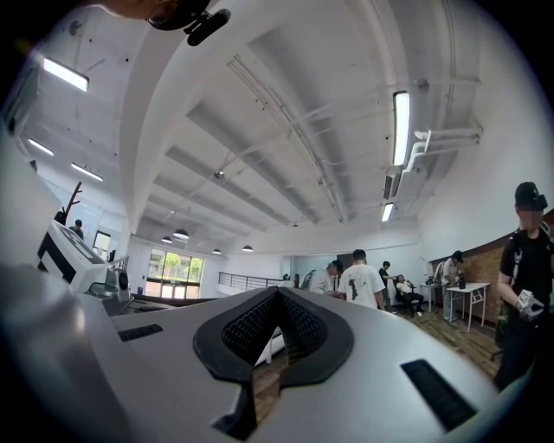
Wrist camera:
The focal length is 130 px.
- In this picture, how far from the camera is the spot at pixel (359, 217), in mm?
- It's roughly 4819 mm from the lens.
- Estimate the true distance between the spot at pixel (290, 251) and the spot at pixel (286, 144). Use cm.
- Estimated: 447 cm.
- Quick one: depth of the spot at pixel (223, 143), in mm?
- 2129 mm, roughly.
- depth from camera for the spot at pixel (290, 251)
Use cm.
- Estimated at 578 cm.
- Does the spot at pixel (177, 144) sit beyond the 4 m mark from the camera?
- nope
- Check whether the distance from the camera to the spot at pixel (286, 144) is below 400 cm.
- yep
